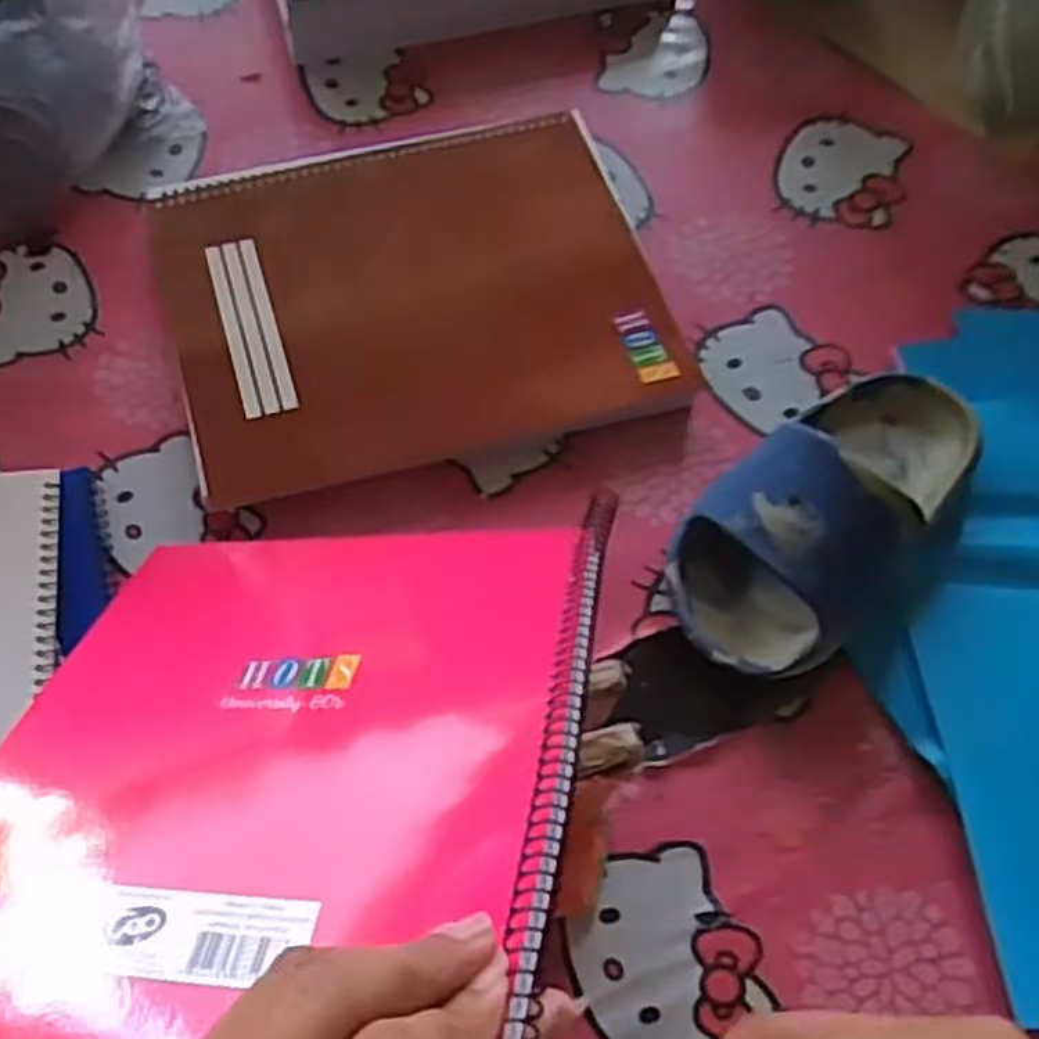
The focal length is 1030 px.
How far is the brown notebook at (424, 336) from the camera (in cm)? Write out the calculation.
Edges: (173, 354), (642, 249)
Physical size across the view ~ 25.7 cm
Size in pixels = sqrt((642 - 173)**2 + (354 - 249)**2) = 481 px
Distance = focal length * physical size / size in pixels = 1030 * 25.7 / 481 = 55.0 cm
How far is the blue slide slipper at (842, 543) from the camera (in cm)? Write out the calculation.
Edges: (935, 383), (701, 653)
Physical size across the view ~ 15.9 cm
Size in pixels = sqrt((935 - 701)**2 + (653 - 383)**2) = 357 px
Distance = focal length * physical size / size in pixels = 1030 * 15.9 / 357 = 45.9 cm
